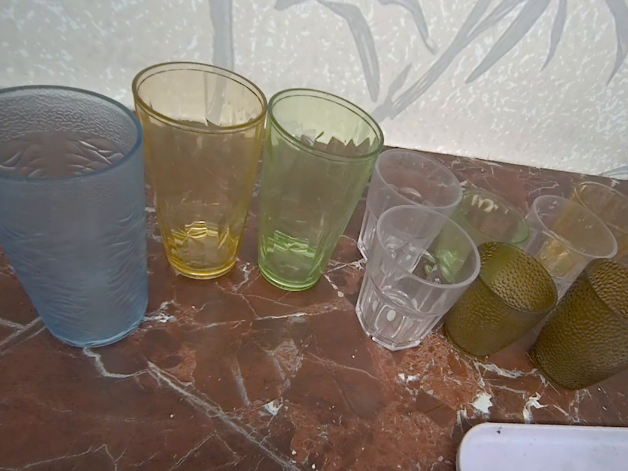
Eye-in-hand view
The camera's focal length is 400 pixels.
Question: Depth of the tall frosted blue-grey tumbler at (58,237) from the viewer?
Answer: The distance between the lens and the tall frosted blue-grey tumbler at (58,237) is 21.5 cm.

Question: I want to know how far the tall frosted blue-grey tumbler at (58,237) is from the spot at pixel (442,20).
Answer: Straight-line distance, the tall frosted blue-grey tumbler at (58,237) to the spot at pixel (442,20): 50.2 cm.

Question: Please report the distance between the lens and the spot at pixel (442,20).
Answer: The range from the camera to the spot at pixel (442,20) is 52.9 cm.

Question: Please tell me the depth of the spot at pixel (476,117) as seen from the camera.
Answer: The spot at pixel (476,117) lies at roughly 61.9 cm from the camera.

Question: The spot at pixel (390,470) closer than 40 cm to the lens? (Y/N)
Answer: Y

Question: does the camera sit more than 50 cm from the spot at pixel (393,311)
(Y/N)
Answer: N

